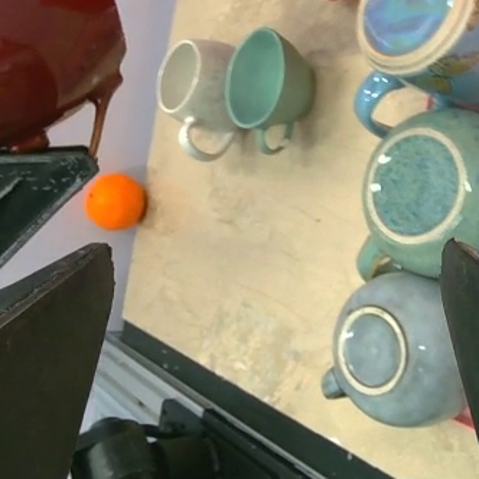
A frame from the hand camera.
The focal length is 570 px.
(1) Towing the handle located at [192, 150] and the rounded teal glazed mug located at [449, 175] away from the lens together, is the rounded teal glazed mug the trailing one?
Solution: yes
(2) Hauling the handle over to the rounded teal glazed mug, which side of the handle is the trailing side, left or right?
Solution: left
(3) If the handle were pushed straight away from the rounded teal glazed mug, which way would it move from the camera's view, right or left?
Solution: left
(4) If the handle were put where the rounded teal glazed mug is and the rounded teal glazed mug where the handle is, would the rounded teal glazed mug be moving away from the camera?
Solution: yes
